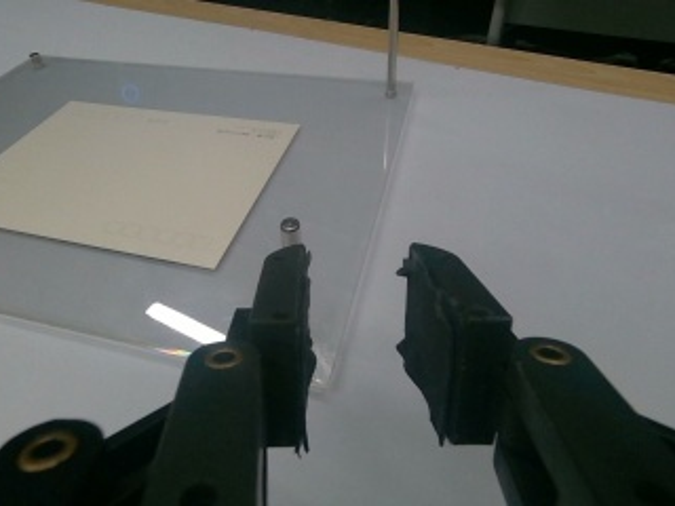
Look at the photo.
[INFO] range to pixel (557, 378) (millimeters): 65
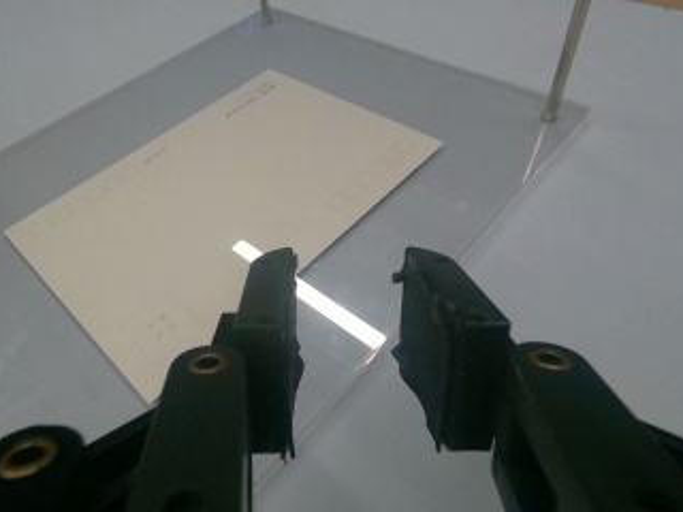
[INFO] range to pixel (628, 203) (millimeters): 218
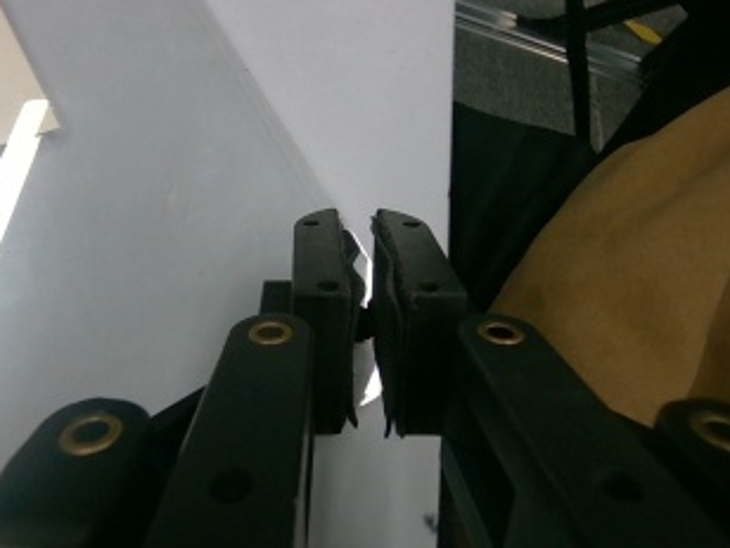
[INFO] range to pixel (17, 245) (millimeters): 103
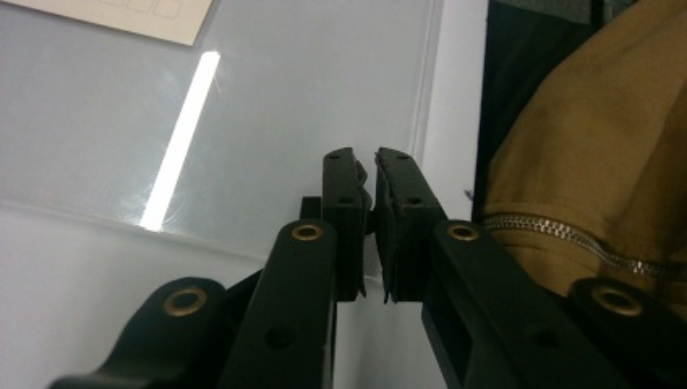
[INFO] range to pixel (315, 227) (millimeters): 78
